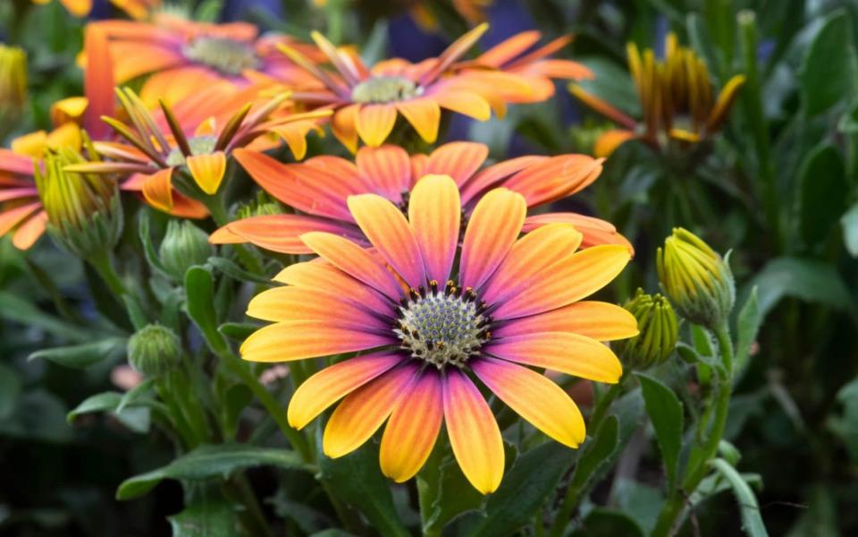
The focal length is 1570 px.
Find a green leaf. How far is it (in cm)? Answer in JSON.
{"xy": [209, 465], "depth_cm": 27.6}
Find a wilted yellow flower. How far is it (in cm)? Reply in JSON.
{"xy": [666, 99], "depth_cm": 33.7}
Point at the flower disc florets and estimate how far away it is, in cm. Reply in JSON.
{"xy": [442, 325], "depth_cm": 24.9}
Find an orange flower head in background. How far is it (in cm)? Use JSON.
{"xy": [396, 184], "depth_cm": 27.5}
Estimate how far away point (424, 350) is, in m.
0.246
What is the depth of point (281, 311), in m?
0.234
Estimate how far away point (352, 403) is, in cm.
23.1
